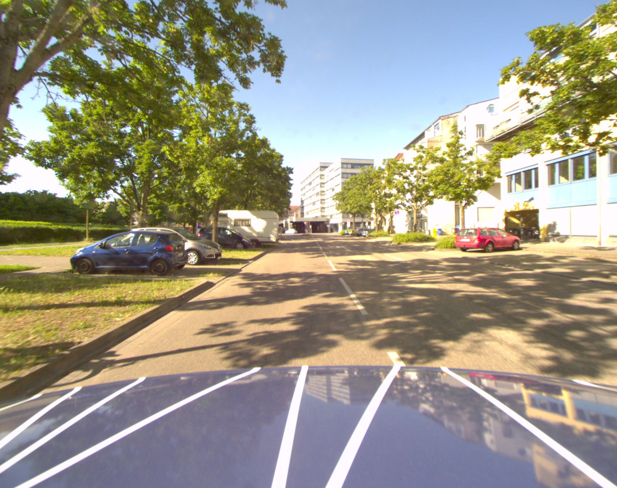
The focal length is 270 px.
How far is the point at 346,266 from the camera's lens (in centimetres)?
1168

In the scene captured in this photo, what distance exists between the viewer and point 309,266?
38.7ft

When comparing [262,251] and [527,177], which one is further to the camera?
[527,177]

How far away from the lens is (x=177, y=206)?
108 ft

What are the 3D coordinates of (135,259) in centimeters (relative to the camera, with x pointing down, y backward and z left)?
(47, -863, 553)

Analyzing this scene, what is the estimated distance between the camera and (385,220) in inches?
2424

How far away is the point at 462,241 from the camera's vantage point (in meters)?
15.7

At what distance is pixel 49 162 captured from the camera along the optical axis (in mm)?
15406

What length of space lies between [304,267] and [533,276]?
818 centimetres

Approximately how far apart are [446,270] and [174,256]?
9.97 meters

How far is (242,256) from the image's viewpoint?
49.0 feet

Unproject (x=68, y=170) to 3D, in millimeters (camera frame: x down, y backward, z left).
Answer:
(-4409, -15951, 14497)

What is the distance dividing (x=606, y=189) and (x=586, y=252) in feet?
17.2

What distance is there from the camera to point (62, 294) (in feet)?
21.0

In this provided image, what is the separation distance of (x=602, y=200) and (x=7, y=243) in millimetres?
40491

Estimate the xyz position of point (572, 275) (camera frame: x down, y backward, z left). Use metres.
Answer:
(1.03, -9.11, -8.66)

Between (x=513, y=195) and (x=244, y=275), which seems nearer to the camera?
(x=244, y=275)

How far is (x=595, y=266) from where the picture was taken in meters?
10.7

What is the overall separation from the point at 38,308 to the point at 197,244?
6.22 meters

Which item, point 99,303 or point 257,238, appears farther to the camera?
point 257,238

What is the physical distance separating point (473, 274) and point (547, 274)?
237 centimetres

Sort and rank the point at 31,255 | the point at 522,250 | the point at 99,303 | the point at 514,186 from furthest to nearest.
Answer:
the point at 514,186, the point at 522,250, the point at 31,255, the point at 99,303

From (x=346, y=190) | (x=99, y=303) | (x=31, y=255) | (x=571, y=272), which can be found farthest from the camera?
(x=346, y=190)
